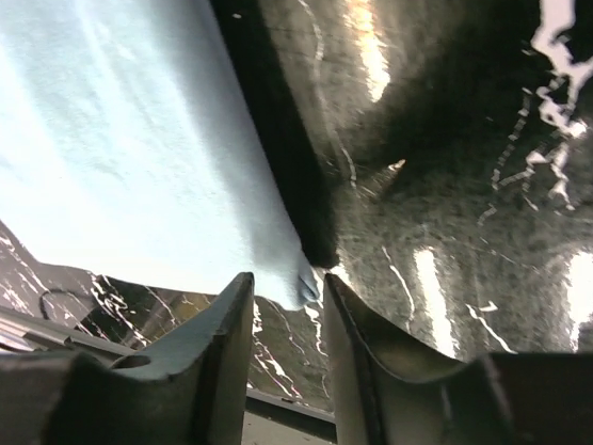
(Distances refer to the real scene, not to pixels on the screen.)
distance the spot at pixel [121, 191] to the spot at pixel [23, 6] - 7cm
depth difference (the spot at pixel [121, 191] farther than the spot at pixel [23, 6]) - 4cm
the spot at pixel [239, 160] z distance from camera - 14cm
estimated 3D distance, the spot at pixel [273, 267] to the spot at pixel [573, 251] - 10cm
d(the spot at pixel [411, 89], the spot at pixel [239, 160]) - 6cm
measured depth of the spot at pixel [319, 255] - 18cm
